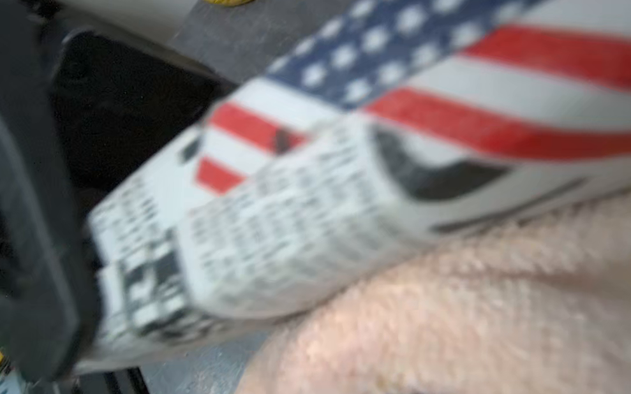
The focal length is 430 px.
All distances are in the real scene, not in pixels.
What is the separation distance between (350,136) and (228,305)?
3.0 centimetres

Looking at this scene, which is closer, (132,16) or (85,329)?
(85,329)

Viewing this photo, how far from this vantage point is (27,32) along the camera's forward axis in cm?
9.6

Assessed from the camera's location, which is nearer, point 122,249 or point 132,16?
point 122,249

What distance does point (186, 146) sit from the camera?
64mm

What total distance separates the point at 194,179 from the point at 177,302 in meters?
0.02

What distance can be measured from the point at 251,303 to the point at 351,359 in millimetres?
16

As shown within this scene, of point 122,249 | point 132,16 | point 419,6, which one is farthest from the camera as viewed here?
point 132,16

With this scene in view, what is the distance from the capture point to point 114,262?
73 millimetres

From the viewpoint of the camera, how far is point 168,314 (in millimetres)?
67

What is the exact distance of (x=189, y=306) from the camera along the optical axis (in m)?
0.06

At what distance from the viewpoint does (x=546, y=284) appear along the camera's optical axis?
5.6 cm

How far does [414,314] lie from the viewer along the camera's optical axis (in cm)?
5.8

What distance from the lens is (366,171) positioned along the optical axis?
1.86 inches

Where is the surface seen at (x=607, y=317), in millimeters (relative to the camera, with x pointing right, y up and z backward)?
(37, -14, -54)

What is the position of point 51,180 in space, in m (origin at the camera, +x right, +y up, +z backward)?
(-0.048, 0.003, -0.080)

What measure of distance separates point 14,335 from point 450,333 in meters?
0.07

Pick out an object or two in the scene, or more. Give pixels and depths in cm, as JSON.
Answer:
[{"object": "case", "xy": [488, 55], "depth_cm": 4.1}, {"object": "cloth", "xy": [587, 352], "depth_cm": 5.3}]
